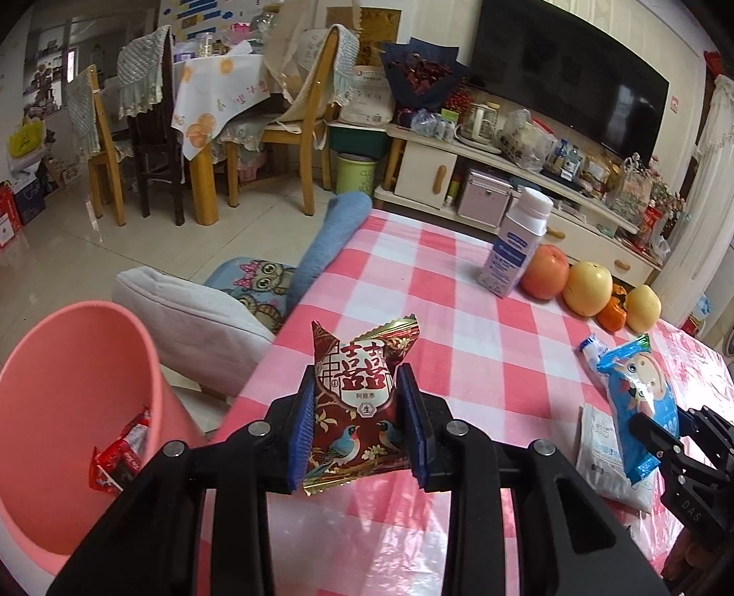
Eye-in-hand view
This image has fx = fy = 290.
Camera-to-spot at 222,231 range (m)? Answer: 1.17 m
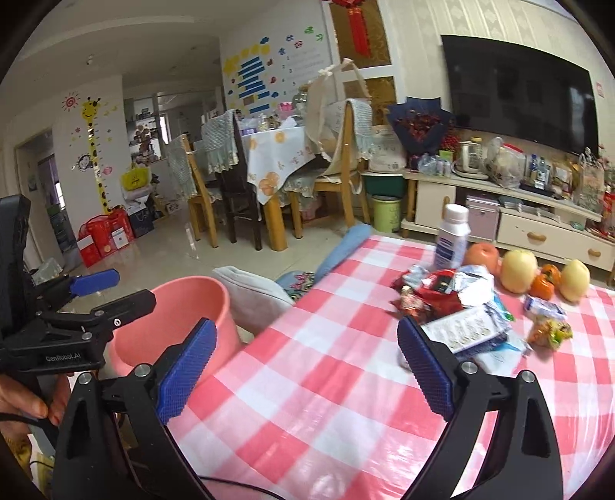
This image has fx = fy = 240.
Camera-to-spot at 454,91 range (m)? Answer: 1.05 m
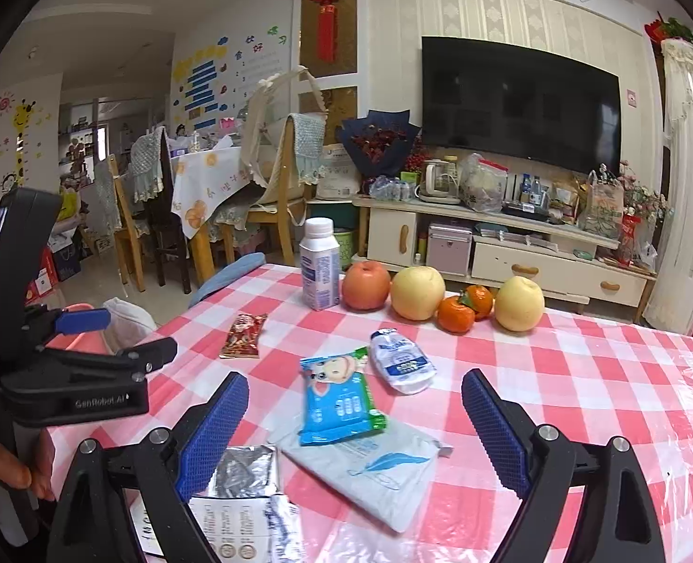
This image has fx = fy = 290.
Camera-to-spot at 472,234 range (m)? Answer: 1.29 m
